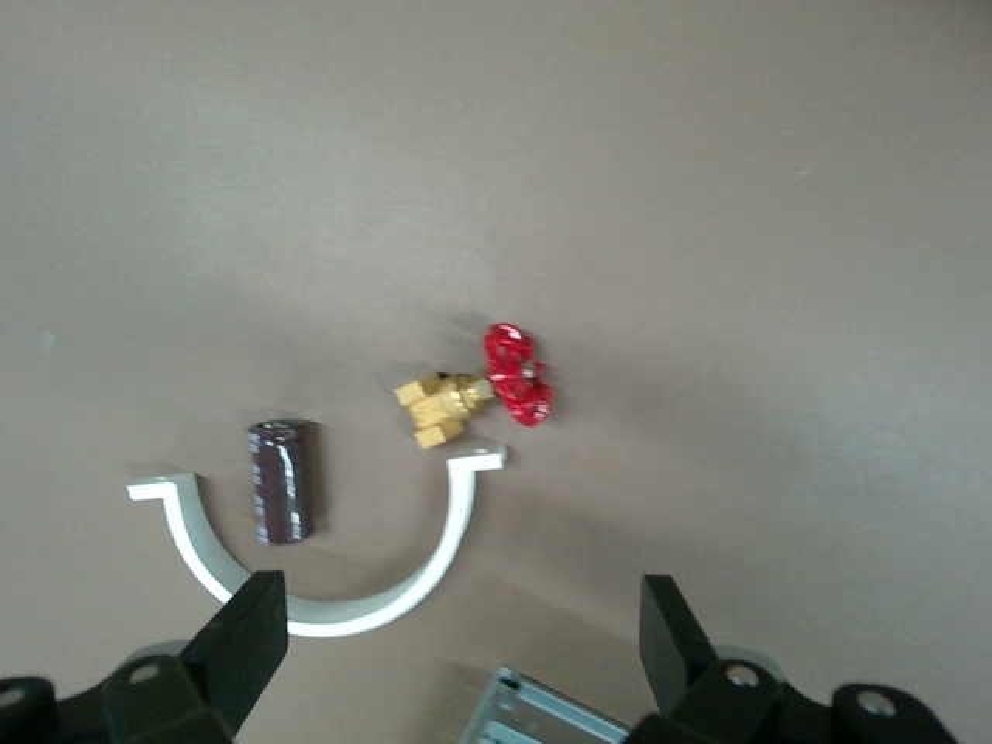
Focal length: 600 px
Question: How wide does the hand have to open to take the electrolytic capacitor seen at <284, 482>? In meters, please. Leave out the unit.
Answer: 0.027

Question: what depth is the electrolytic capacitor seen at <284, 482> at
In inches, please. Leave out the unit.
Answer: 12.1

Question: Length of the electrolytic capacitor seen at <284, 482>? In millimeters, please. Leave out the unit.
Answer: 64

